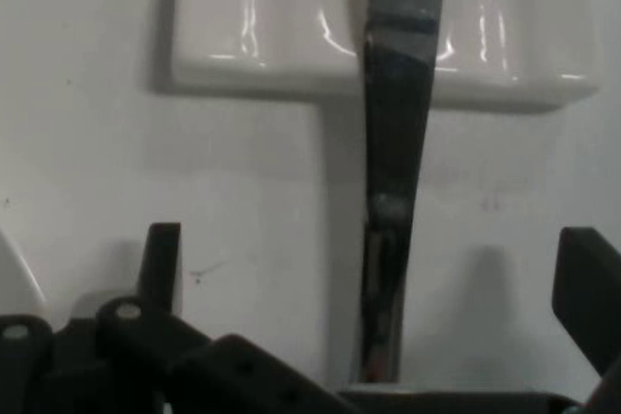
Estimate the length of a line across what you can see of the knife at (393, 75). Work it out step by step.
Actual size ≈ 1.7 cm
Edges: (363, 72), (433, 79)
Size in the image = √((433 − 363)² + (79 − 72)²) = 70 px
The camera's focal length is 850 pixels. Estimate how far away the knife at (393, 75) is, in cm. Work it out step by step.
Depth = focal length × actual size / size in the image = 850 × 1.7 / 70 = 20.6 cm
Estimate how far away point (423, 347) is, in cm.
21.1
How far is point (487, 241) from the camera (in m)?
0.215
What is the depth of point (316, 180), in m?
0.216
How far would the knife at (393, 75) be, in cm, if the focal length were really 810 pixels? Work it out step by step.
Depth = focal length × actual size / size in the image = 810 × 1.7 / 70 = 19.7 cm
